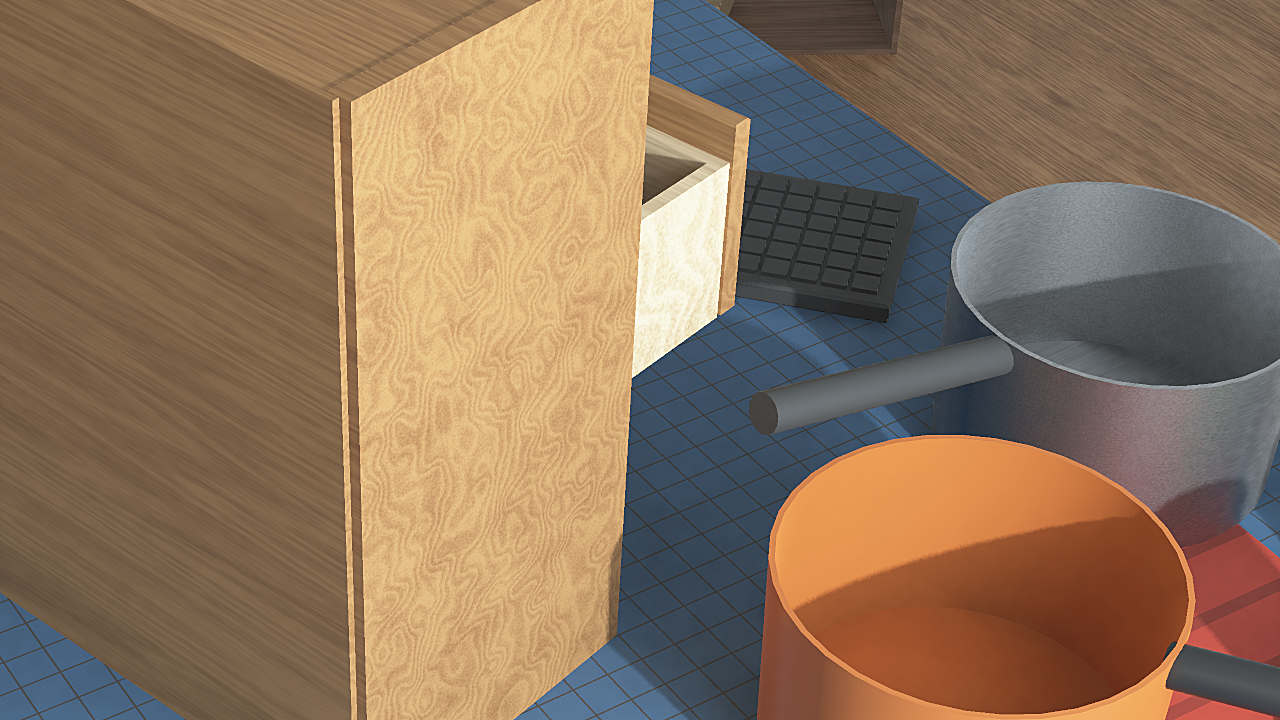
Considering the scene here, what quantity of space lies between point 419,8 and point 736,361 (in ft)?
1.748

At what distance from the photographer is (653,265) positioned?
3.858ft

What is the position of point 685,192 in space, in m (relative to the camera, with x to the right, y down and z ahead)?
(0.022, -0.081, 1.171)

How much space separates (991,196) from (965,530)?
69.00 inches

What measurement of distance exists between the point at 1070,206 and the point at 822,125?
296mm

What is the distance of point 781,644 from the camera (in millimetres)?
1125

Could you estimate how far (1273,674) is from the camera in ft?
3.548

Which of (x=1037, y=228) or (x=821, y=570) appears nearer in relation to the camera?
(x=821, y=570)

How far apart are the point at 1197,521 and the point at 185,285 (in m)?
0.595

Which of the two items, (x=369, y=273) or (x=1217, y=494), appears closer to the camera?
(x=369, y=273)

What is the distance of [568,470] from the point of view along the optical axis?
3.772 ft

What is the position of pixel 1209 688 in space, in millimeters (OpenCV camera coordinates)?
(256, 148, 1092)

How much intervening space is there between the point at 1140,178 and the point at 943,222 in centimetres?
148.8

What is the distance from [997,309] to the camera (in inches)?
57.01

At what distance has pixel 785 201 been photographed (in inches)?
62.06

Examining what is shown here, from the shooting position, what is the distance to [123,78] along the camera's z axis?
98.4 centimetres

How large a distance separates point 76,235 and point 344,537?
17.9 cm

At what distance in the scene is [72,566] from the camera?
1.201m

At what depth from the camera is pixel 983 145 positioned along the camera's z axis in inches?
120.33

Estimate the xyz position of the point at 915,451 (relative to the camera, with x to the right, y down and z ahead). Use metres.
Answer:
(0.138, 0.046, 1.221)

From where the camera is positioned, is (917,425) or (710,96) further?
(710,96)

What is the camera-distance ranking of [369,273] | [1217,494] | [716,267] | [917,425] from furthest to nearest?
1. [917,425]
2. [1217,494]
3. [716,267]
4. [369,273]

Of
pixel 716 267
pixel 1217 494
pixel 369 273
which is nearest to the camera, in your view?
pixel 369 273
